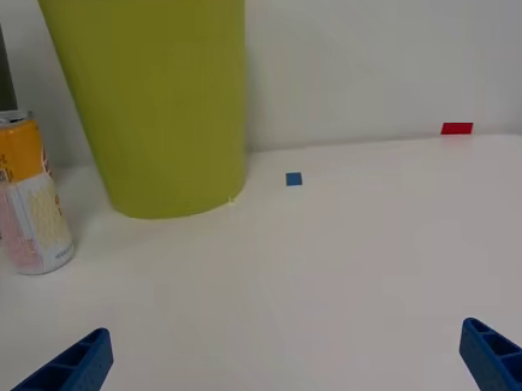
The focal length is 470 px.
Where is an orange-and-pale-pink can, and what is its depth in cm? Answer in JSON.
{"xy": [29, 194], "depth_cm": 38.2}
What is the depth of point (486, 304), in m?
0.340
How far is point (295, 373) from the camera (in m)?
0.293
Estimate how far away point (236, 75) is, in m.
0.474
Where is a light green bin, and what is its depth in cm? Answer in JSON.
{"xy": [149, 99], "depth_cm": 42.5}
